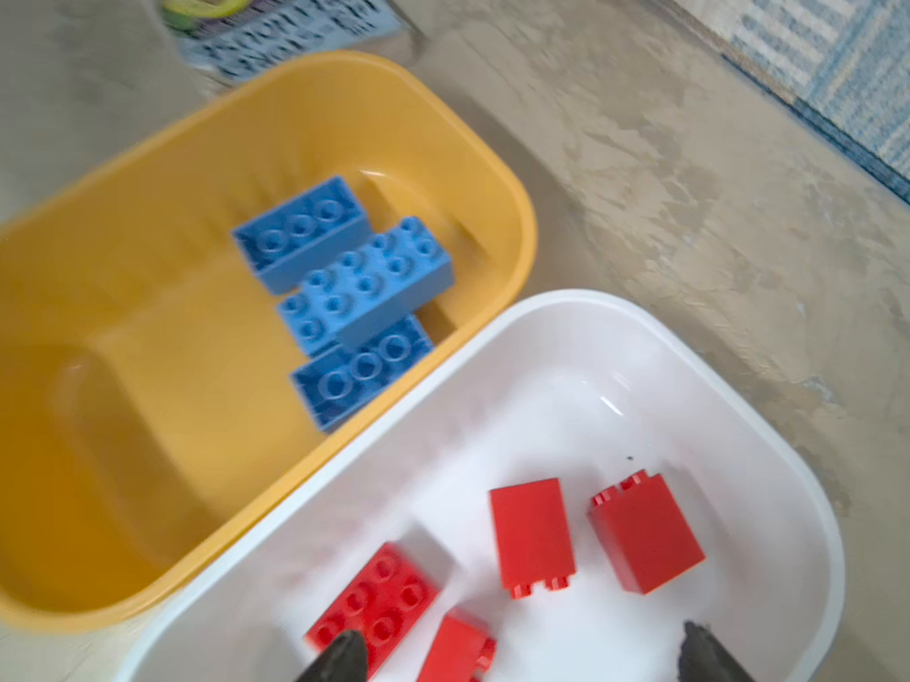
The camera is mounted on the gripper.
Query: What 3D move in camera directions (left/right, up/down, forward/back) takes the yellow tub near (99, 421) to the position of the small red lego near (636, 517)? Use centimeters.
Result: right: 26.1; down: 3.8; back: 3.0
Query: left or right: which way does the blue brick near (397, 272) go to reach the small red lego near (636, 517)?
Result: right
Query: Taking the small red lego near (636, 517) as the fixed target, in which direction, right or left, must the blue lego near (293, 241) travel within the frame?
Result: right
Query: Which vertical direction in the frame moves the gripper toward the blue brick near (397, 272)?
Result: up
